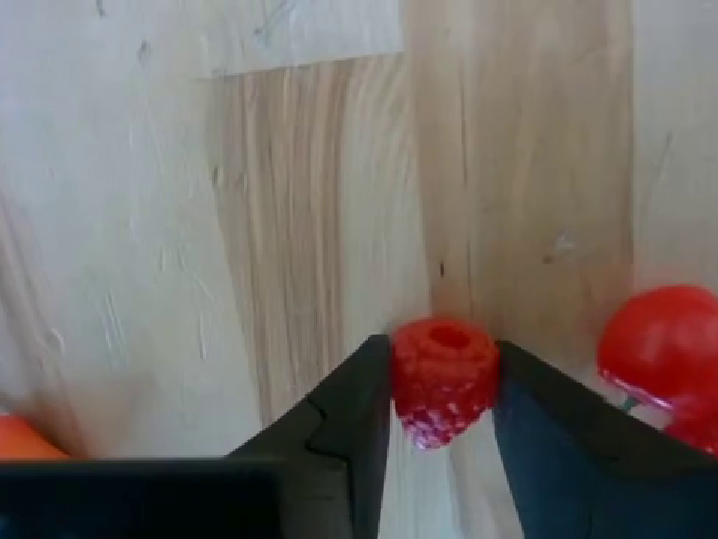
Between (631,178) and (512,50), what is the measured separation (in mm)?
34

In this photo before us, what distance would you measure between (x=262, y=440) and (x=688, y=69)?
9.8 cm

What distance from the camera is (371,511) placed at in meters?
0.08

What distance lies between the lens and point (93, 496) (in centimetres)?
3.7

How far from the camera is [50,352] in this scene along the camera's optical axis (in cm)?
12.0

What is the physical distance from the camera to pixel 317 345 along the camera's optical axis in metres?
0.11

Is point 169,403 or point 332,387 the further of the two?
point 169,403

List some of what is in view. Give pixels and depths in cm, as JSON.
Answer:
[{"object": "smooth red ball", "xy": [669, 345], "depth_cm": 8.4}, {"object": "red raspberry-like fruit", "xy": [440, 379], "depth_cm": 9.1}, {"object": "orange fruit", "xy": [3, 439], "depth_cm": 11.8}]

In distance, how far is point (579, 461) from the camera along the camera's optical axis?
0.06 meters

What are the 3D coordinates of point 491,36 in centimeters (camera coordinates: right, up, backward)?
(2.5, 4.4, -8.9)

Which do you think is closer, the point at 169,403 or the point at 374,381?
the point at 374,381

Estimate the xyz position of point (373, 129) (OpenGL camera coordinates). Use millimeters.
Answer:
(3, 28, -97)

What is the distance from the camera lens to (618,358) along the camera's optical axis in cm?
9.0

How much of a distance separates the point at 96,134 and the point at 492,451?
0.366 feet

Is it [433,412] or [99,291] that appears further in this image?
[99,291]

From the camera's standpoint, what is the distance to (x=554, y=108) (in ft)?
0.30

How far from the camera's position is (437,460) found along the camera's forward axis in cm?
11.4

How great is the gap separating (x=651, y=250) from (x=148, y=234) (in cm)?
10.7
